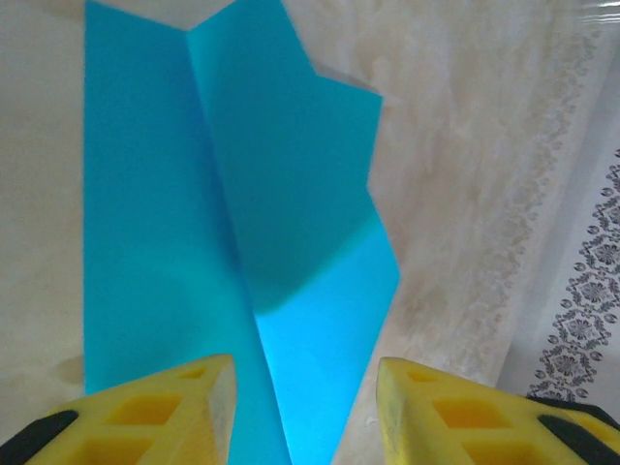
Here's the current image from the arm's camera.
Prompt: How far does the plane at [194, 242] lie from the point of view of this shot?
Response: 0.093 m.

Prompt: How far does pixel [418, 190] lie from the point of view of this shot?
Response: 0.180 m.

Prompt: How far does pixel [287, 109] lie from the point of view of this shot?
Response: 0.102 m.

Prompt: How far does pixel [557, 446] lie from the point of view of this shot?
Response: 0.055 m.

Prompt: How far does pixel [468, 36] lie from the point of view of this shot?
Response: 0.172 m.

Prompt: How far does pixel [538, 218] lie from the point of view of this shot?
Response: 0.435 m.

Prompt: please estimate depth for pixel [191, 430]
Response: 0.060 m.

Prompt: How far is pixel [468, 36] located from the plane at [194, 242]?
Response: 0.159 m.

